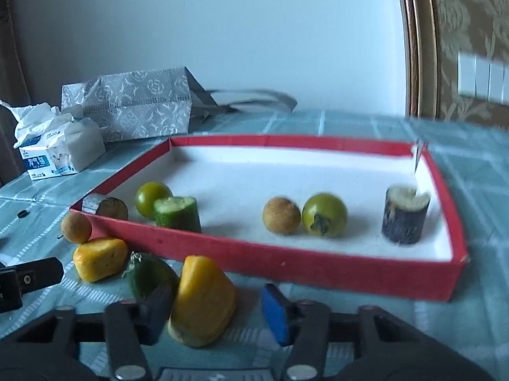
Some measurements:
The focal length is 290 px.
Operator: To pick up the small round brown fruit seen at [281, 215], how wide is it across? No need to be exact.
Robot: 3 cm
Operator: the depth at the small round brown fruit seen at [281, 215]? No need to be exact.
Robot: 21 cm
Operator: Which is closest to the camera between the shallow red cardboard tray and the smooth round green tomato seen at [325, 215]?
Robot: the shallow red cardboard tray
